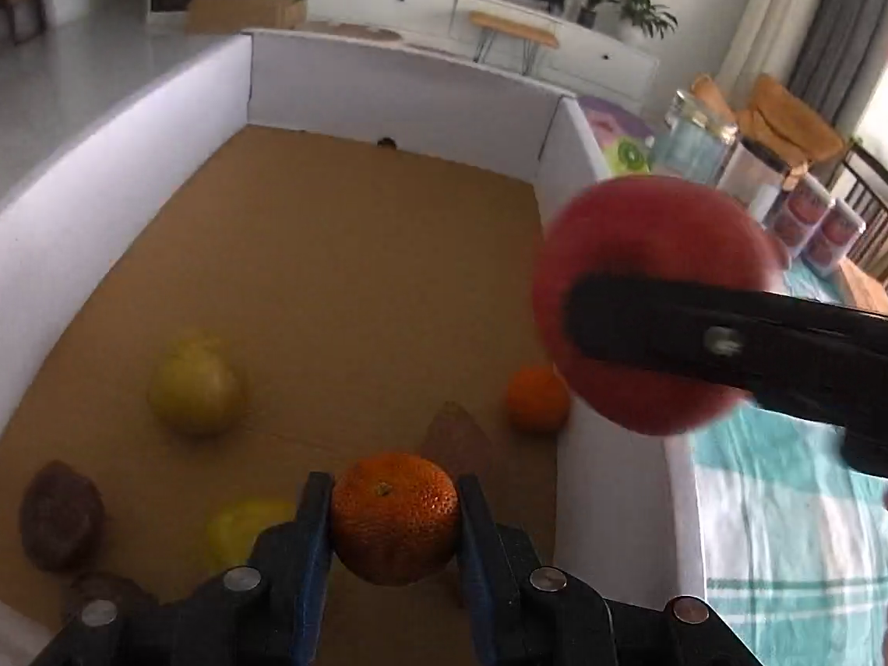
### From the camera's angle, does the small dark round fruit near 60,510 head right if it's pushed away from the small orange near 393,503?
no

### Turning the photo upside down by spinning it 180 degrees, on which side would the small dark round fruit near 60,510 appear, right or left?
right

